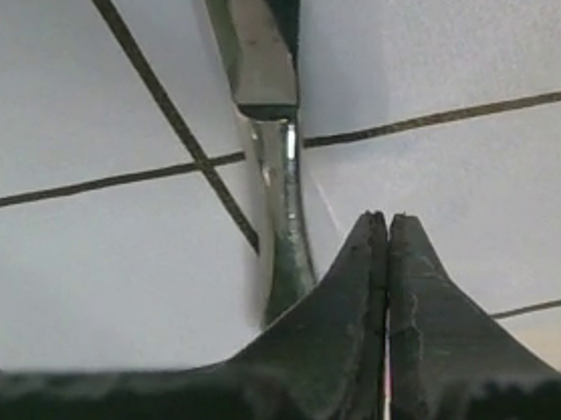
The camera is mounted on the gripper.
Based on this photo, what's the distance between the spot at x=461, y=152 and the spot at x=497, y=202 (inches)? Format: JSON
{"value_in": 0.8}

The spot at x=338, y=61 — depth (inches)? Format: JSON
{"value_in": 5.3}

How far is the spot at x=424, y=124 from where the picture was taken (inches)? Format: JSON
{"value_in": 5.8}

From where this photo was taken, how far away is the spot at x=461, y=152 (inches)? Format: JSON
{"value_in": 6.1}

Check whether the distance from the camera to the spot at x=1, y=81 exceeds 8 in. Format: JSON
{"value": false}

Please determine how far apart the spot at x=55, y=103 and the spot at x=338, y=61 are. Give it in inches. Format: JSON
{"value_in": 2.0}

Please determine how far apart the spot at x=61, y=108 and the spot at x=424, y=124 are. Give it in inches. Format: JSON
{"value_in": 2.6}

